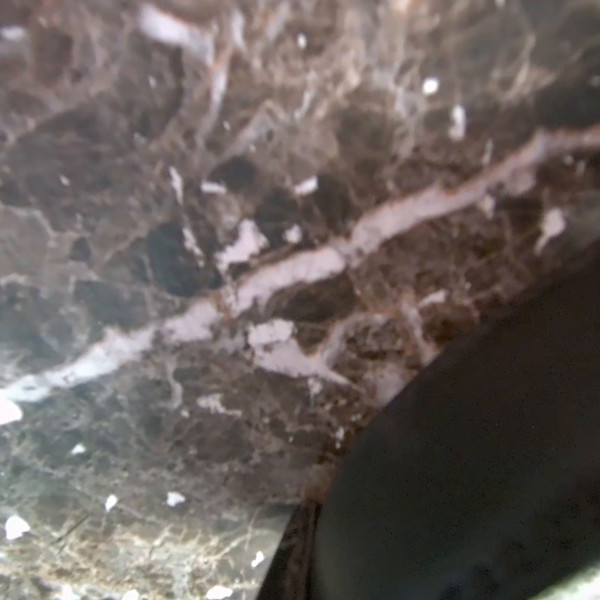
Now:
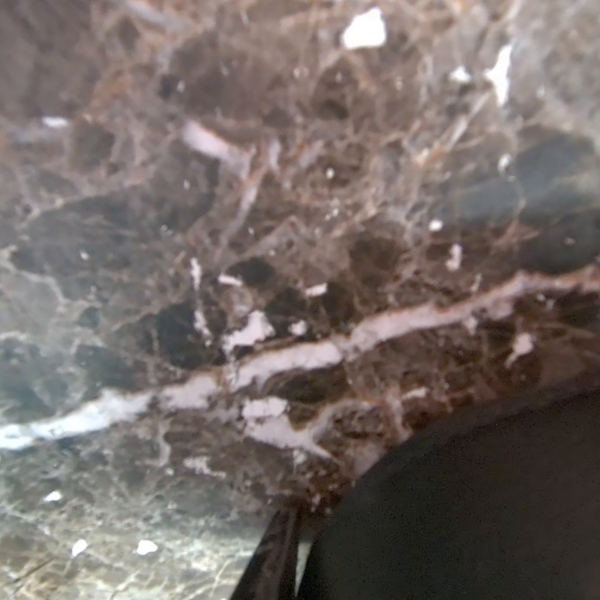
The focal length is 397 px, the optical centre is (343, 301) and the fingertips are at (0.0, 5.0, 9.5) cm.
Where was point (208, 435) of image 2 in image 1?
[217, 370]
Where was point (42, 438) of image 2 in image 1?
[58, 387]
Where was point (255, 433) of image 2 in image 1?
[264, 362]
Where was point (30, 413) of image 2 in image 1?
[42, 361]
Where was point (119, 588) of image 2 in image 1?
[155, 544]
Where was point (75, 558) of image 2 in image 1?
[108, 514]
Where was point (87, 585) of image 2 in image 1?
[125, 542]
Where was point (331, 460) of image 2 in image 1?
[349, 387]
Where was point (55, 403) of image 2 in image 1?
[63, 348]
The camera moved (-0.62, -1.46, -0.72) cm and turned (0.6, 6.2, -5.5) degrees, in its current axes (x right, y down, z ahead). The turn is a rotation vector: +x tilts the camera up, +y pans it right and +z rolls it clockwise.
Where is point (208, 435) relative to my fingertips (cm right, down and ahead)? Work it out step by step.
Match in image 1: (217, 370)
Lens distortion: small
With the camera's turn undone = (217, 370) rotated by (-0.6, -6.2, 5.5) degrees = (161, 362)
Shift in y = 362 − 435 = -73 px
Pixels from centre = 362 − 301 = 61 px
Depth = (focal length × move down − pixels from centre × move ahead) ÷ shift = (397 × (-1.46) − 61 × (-0.72)) ÷ (-73) = (-579.62 − (-43.92)) ÷ (-73) = -535.7 ÷ (-73) = 7.3 cm
Right of the camera ≈ -2.5 cm
Down from the camera ≈ 2.3 cm
From the fingertips = (right, down, depth) − fingertips = (-2.5, 2.3, 7.3) − (0.0, 5.0, 9.5) = (-2.5, -2.7, -2.2) cm
Is that point where the fingertips would close? no
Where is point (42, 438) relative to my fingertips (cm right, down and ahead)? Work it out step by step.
Match in image 1: (58, 387)
Lens distortion: small
With the camera's turn undone = (58, 387) rotated by (-0.6, -6.2, 5.5) degrees = (-22, 367)
Shift in y = 367 − 438 = -71 px
Pixels from centre = 367 − 301 = 66 px
Depth = (focal length × move down − pixels from centre × move ahead) ÷ shift = (397 × (-1.46) − 66 × (-0.72)) ÷ (-71) = (-579.62 − (-47.52)) ÷ (-71) = -532.1 ÷ (-71) = 7.5 cm
Right of the camera ≈ -5.7 cm
Down from the camera ≈ 2.4 cm
From the fingertips = (right, down, depth) − fingertips = (-5.7, 2.4, 7.5) − (0.0, 5.0, 9.5) = (-5.7, -2.6, -2.0) cm
Is that point where the fingertips would close? no
